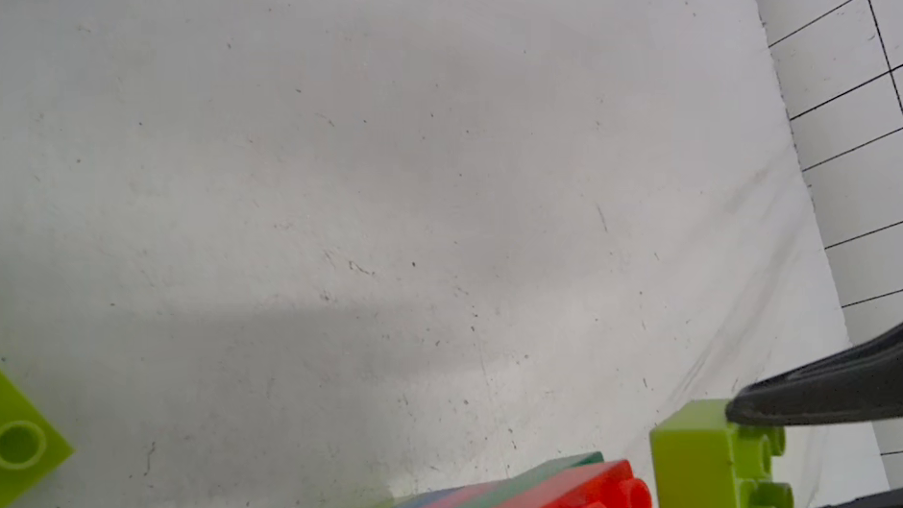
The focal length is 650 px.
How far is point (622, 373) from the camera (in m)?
0.333
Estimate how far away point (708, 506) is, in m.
0.145
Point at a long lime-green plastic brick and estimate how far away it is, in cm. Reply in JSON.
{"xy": [723, 504], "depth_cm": 14.3}
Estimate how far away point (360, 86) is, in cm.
24.6
